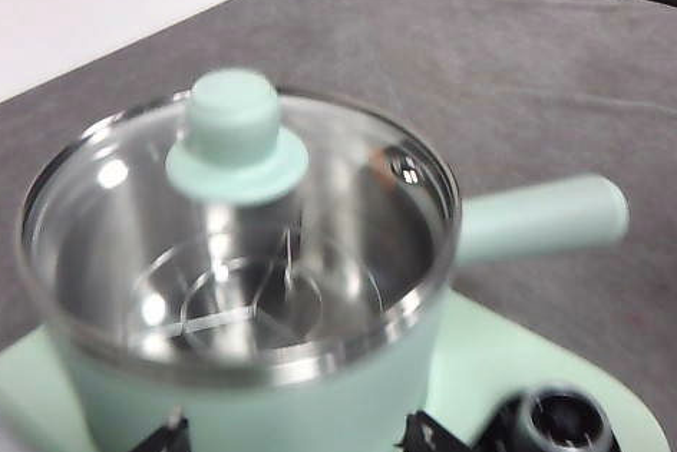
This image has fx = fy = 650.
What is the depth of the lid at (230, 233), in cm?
23.9
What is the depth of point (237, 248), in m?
0.245
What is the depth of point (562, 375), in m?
0.289
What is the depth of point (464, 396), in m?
0.284
